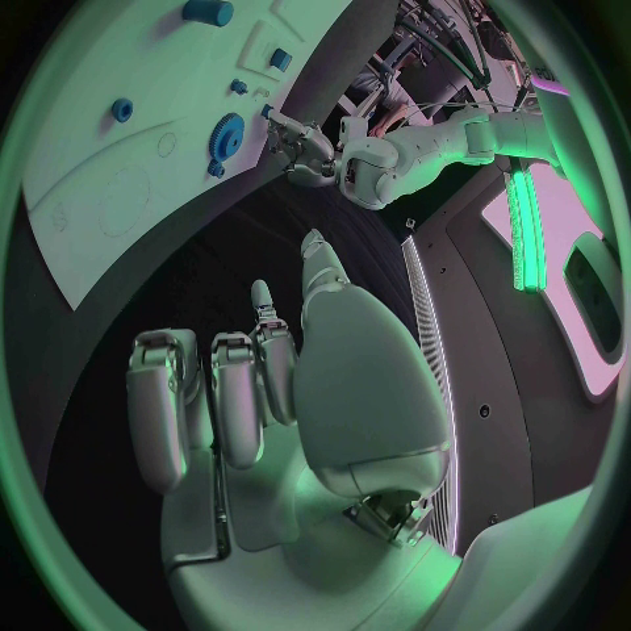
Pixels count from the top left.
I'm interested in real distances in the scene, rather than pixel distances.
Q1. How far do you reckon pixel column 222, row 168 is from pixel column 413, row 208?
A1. Approx. 303 centimeters.

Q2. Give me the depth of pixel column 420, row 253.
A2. Approx. 211 centimeters.

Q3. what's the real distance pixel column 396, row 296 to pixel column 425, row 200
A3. Approx. 181 centimeters.

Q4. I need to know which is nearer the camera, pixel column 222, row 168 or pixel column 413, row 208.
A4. Pixel column 222, row 168.

